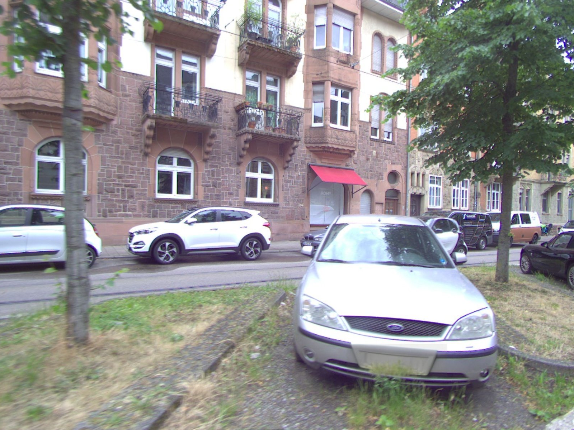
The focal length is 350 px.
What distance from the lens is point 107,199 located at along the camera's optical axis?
505 inches

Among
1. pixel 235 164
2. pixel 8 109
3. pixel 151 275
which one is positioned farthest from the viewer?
pixel 235 164

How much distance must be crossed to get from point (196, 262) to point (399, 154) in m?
15.7

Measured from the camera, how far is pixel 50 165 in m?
16.8

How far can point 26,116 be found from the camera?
11446mm

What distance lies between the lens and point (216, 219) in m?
10.7

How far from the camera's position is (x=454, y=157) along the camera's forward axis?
23.9 ft

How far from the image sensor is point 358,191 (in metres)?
19.6

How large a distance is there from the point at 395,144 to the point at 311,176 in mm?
6420

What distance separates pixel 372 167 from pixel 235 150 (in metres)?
8.52

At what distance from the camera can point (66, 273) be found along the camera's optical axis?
24.4 feet

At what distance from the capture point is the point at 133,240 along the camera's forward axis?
31.5 ft

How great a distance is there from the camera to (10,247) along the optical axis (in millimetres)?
7799

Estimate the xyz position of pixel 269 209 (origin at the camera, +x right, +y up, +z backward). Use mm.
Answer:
(-816, 247, -16611)

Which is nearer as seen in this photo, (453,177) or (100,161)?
(453,177)

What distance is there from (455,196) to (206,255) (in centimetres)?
1965

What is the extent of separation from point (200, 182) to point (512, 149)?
11.4m

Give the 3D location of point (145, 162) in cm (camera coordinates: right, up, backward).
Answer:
(-550, 196, -1353)

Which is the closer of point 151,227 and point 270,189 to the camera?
point 151,227

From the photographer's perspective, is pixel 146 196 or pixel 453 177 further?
pixel 146 196

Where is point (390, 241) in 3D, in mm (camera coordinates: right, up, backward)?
(1463, -363, -5073)

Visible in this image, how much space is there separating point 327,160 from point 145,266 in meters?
11.5

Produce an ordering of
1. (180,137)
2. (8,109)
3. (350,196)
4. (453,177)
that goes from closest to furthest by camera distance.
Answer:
(453,177), (8,109), (180,137), (350,196)
